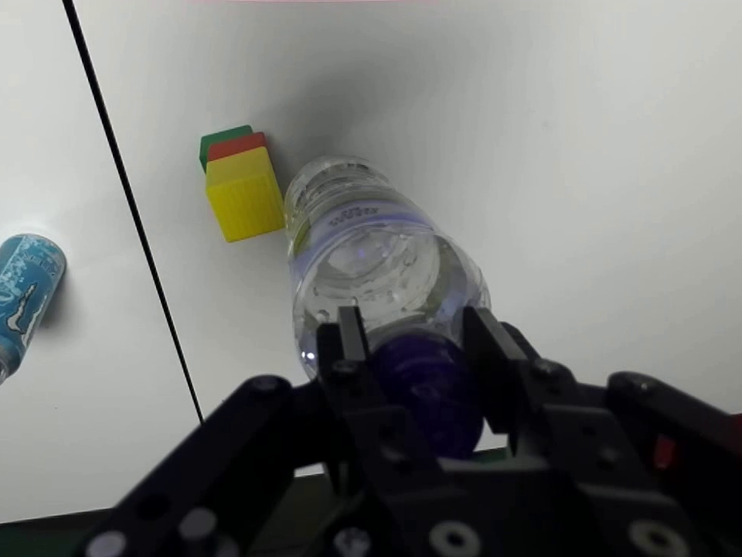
Operator: Jaw opening for the yellow block?
1) 5.1 centimeters
2) 12.2 centimeters
3) 7.9 centimeters
4) 18.8 centimeters
Robot: 1)
Operator: Guess how far the yellow block is from the lens.
1) 57.7 centimeters
2) 26.5 centimeters
3) 39.1 centimeters
4) 18.0 centimeters
Robot: 3)
